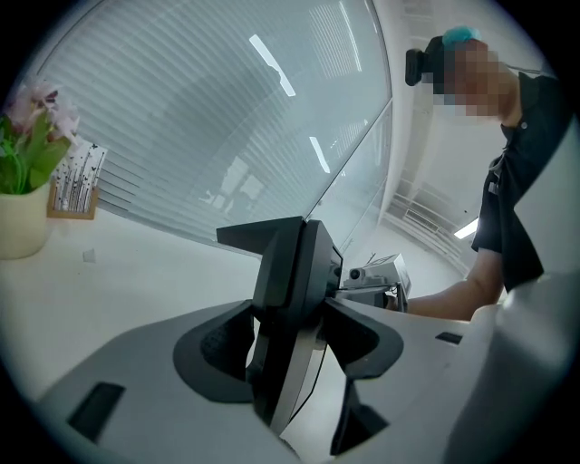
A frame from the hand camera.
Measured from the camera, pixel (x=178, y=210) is 13 inches away.
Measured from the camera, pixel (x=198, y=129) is 10 inches away.
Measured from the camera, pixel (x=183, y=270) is 11 inches away.
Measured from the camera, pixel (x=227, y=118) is 11 inches away.
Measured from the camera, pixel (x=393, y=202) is 119 inches away.
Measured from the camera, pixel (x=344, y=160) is 29 inches away.
